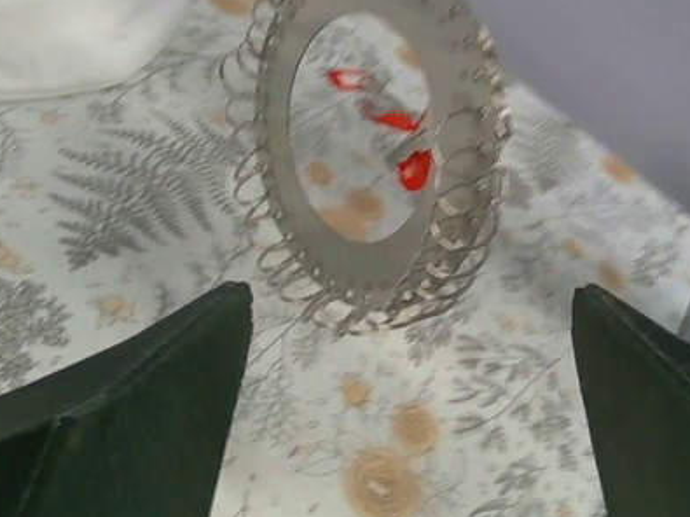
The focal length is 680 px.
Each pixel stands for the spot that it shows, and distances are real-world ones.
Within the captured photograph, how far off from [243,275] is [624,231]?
374 millimetres

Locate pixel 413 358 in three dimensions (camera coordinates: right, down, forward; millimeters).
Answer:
(41, 59, 408)

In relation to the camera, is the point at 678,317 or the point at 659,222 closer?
the point at 678,317

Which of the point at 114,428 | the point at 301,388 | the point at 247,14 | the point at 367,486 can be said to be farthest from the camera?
the point at 247,14

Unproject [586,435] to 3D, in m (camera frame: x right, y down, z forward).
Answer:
(0.151, 0.111, 0.418)

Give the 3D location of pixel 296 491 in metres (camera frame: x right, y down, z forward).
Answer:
(-0.022, 0.109, 0.330)

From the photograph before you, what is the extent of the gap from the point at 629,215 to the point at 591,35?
228 mm

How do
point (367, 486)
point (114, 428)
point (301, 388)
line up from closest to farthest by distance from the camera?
point (114, 428) < point (367, 486) < point (301, 388)

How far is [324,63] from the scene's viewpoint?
0.589 meters

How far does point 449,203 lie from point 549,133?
49.2cm

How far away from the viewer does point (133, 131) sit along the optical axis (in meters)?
0.444

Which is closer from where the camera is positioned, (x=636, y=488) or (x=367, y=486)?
(x=636, y=488)

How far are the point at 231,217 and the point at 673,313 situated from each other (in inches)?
14.53

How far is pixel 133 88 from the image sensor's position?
472 mm

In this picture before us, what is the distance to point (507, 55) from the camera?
2.559ft

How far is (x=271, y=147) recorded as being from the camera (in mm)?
287

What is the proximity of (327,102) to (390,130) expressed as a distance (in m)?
0.056

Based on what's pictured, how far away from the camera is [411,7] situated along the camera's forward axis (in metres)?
0.218

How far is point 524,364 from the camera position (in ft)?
1.446

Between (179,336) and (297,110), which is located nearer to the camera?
(179,336)

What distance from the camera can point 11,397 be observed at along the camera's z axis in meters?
0.095

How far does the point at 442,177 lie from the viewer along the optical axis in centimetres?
22.1

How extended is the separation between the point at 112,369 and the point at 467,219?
0.455ft
